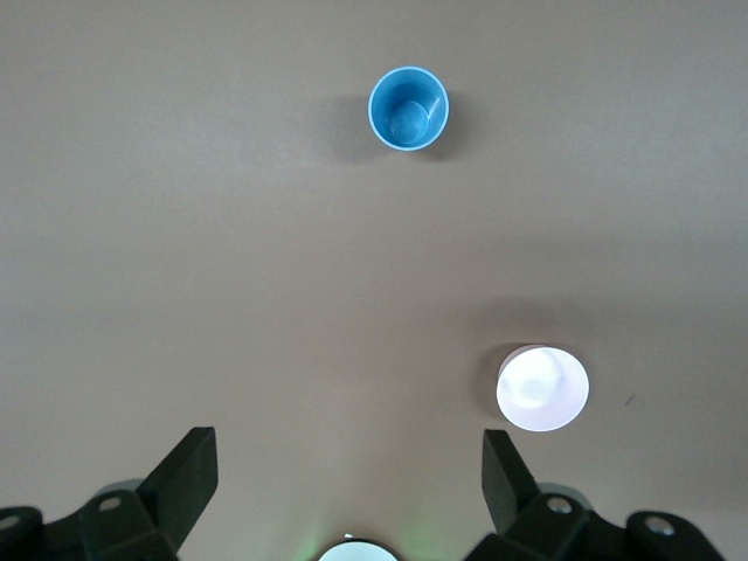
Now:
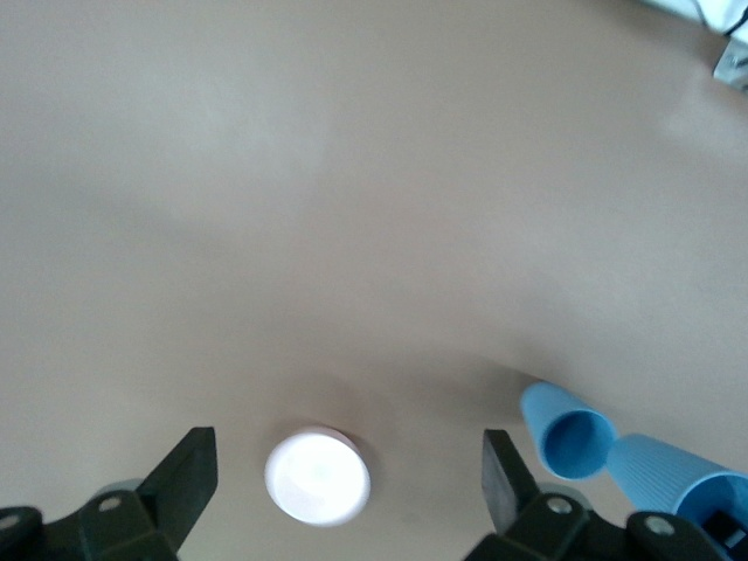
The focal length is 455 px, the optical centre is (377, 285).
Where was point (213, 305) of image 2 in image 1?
[392, 276]
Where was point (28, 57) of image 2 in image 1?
[168, 129]
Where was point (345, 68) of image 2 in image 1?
[435, 18]
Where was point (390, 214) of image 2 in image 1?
[521, 131]
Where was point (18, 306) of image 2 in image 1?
[230, 342]
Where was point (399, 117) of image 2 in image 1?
[498, 41]
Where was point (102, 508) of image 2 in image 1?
on the gripper
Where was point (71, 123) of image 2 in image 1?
[220, 168]
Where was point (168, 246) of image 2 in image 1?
[336, 239]
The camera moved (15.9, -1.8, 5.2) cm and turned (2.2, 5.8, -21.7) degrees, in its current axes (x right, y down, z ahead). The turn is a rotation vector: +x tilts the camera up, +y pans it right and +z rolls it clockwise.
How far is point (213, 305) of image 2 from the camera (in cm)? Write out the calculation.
Match in image 1: (392, 276)
Lens distortion: small
Corrected for the turn = (392, 276) rotated by (-2.2, -5.8, 21.7) degrees = (346, 291)
Parallax in x = 346 - 213 = 133 px
Pixels from centre = 346 - 377 = -31 px
Depth = (focal length * move right - pixels from centre * move ahead) / parallax = (455 * 15.9 - (-31) * 5.2) / 133 = (7234.5 - (-161.2)) / 133 = 7395.7 / 133 = 55.6 cm
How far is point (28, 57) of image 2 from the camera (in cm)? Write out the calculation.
Match in image 1: (168, 129)
Lens distortion: small
Corrected for the turn = (168, 129) rotated by (-2.2, -5.8, 21.7) degrees = (188, 65)
Parallax in x = 188 - 28 = 160 px
Pixels from centre = 188 - 377 = -189 px
Depth = (focal length * move right - pixels from centre * move ahead) / parallax = (455 * 15.9 - (-189) * 5.2) / 160 = (7234.5 - (-982.8)) / 160 = 8217.3 / 160 = 51.4 cm
